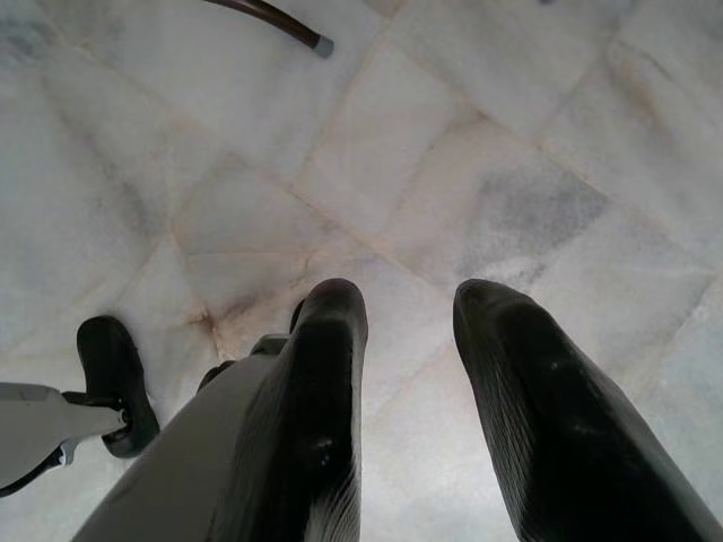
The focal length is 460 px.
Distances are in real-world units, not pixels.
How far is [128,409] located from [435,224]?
0.488 meters

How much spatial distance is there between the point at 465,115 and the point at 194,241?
1.433ft

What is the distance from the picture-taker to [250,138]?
66.8 centimetres

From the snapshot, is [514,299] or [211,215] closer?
[514,299]

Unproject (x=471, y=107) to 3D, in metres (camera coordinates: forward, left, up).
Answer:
(0.670, -0.161, 0.234)

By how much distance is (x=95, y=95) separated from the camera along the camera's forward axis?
67.1cm

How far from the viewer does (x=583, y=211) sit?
662 mm

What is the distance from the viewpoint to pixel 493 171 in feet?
2.182

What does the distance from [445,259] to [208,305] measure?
348 mm

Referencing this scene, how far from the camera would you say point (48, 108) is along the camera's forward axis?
67.0 centimetres

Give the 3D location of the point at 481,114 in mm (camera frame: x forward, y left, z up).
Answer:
(670, -176, 224)

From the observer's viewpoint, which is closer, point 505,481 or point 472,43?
point 505,481

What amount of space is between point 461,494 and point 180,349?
1.477ft

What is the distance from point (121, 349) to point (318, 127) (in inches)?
16.42

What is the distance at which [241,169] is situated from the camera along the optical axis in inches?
26.19

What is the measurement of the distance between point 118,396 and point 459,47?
685mm

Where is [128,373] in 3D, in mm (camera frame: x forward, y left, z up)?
(613, 316, -144)

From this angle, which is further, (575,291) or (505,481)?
(575,291)

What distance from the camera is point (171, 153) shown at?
66.6 cm

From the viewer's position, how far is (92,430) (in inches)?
19.40

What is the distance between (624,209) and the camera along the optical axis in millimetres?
663
